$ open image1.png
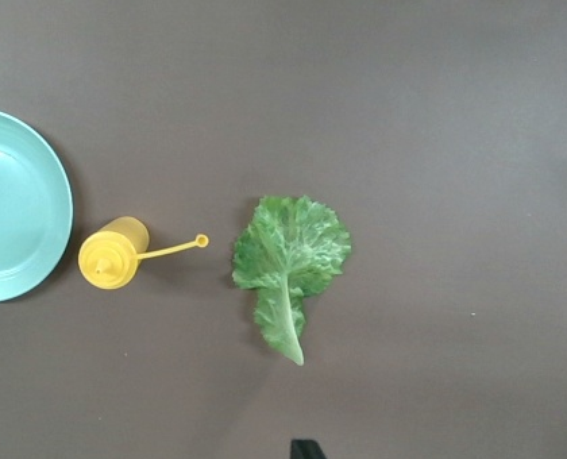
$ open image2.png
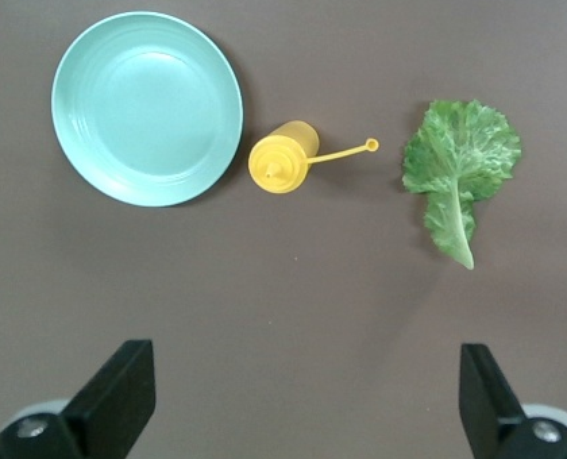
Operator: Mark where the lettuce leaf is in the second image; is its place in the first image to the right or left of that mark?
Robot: left
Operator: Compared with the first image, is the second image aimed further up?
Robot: no
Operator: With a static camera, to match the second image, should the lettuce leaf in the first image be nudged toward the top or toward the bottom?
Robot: toward the top
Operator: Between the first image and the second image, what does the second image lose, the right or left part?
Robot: right
